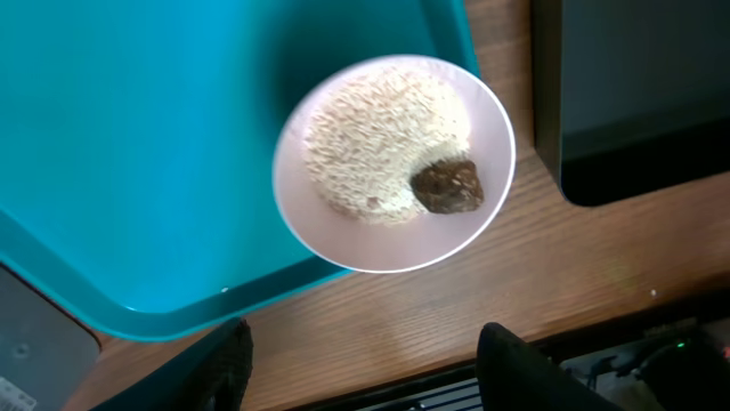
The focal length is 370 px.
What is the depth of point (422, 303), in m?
0.309
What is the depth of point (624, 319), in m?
0.334
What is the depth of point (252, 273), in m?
0.272
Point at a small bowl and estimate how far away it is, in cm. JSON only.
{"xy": [366, 247], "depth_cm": 22.6}
